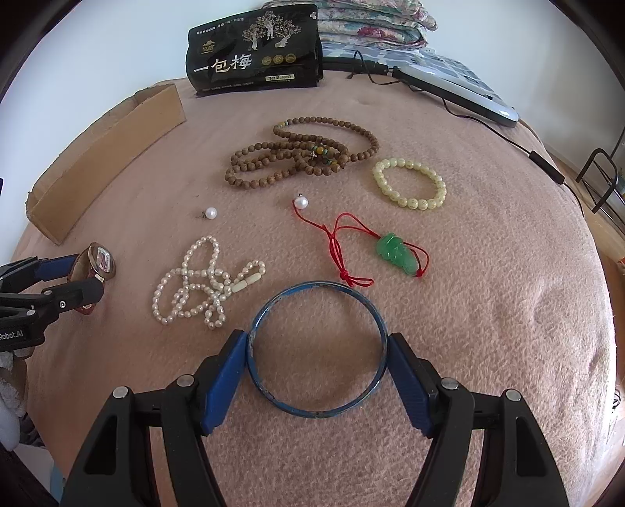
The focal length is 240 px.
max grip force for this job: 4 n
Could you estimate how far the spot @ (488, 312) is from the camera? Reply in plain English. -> Measured from the camera, the spot @ (488, 312) is 11.9cm away.
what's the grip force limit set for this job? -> 4 n
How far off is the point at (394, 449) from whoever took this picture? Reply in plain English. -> The z-distance from the camera to the point at (394, 449) is 8.8cm.
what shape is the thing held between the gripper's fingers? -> it's a round ring, like a bangle.
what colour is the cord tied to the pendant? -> the cord is red.
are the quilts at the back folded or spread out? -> they're folded and stacked up.
